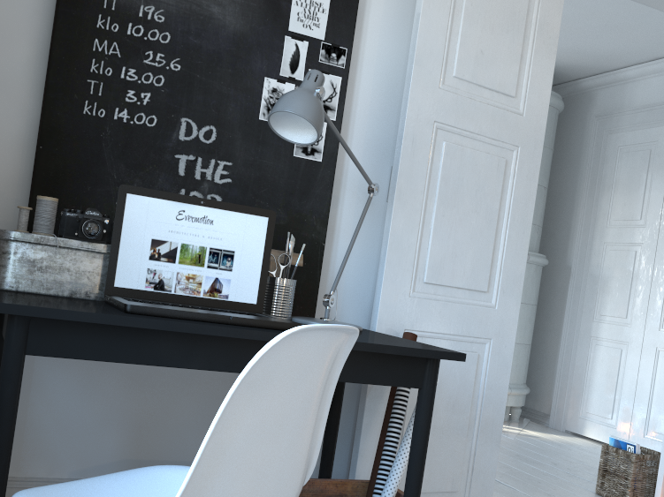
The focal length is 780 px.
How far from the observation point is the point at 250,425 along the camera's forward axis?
48.1 inches

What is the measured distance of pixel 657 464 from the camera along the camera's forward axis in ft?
13.0

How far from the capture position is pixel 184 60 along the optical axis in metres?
2.44

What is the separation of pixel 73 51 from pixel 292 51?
2.27 ft

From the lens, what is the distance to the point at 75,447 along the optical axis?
7.77ft

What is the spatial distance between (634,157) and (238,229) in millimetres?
4512

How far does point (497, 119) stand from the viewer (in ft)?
9.42

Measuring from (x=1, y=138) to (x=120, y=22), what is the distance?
49 cm

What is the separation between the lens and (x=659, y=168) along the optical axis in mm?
5669

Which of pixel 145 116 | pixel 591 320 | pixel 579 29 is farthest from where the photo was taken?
pixel 591 320

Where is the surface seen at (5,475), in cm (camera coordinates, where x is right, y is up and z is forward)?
(-69, -48, 161)

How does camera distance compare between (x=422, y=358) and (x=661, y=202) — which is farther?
(x=661, y=202)

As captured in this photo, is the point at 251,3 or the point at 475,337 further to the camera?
the point at 475,337

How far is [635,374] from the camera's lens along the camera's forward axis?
18.2 ft

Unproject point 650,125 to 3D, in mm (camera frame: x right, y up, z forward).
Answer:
(2298, 884, 5805)

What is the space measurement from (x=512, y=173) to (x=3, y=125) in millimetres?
1749

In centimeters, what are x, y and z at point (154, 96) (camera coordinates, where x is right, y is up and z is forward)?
(-54, 46, 240)

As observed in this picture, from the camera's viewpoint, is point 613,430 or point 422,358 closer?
point 422,358

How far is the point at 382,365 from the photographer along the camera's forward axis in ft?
6.54

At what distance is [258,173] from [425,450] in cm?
104

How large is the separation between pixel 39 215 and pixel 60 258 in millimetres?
156

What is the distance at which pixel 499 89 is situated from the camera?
287 cm

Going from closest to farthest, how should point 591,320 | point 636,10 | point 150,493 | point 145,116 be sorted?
point 150,493 → point 145,116 → point 636,10 → point 591,320
